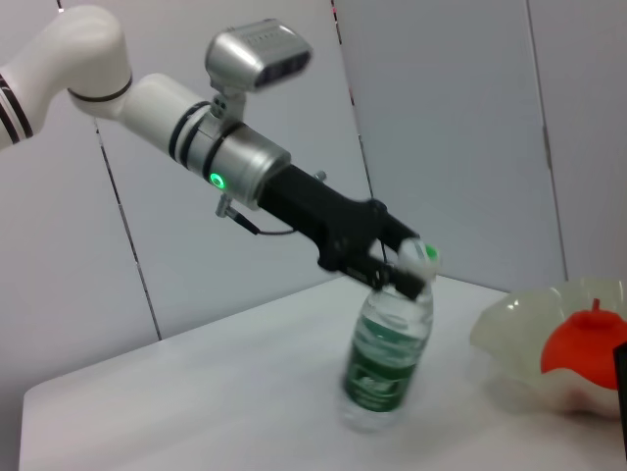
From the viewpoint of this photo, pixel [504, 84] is 68.1 centimeters away.
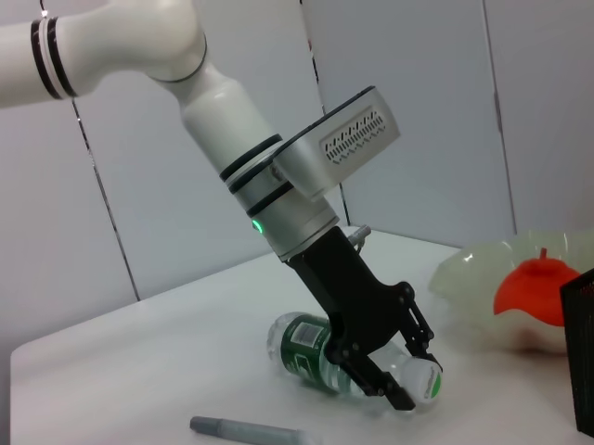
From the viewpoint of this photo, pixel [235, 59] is 92.8 centimeters away.
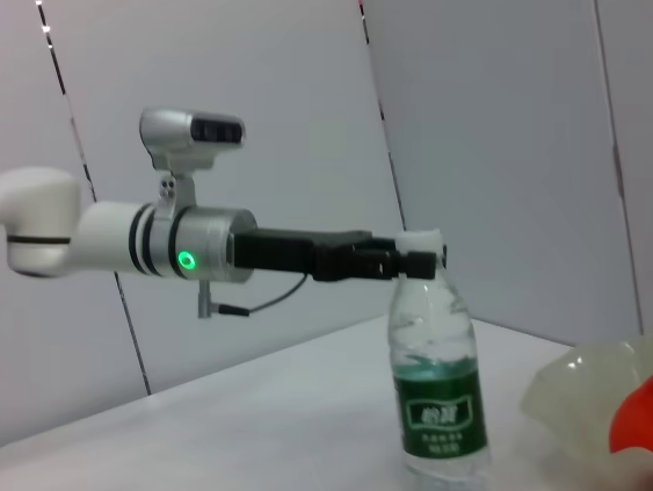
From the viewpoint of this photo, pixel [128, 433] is 77.5 centimeters away.
